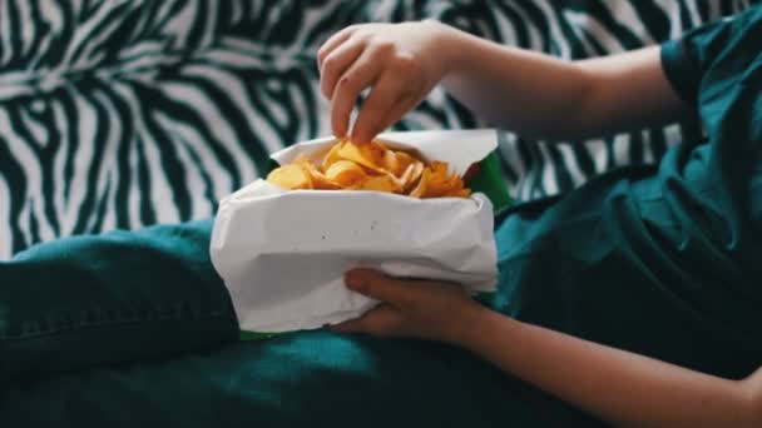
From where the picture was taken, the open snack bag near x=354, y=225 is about 98.4 centimeters away.
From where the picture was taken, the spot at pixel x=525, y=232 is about 118.9 centimeters away.
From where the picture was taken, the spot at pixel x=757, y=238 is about 106.9 centimeters away.
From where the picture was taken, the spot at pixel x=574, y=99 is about 124.3 centimeters away.
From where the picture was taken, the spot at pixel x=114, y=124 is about 138.1 centimeters away.
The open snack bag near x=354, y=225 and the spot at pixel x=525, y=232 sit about 26.2 centimeters from each other.
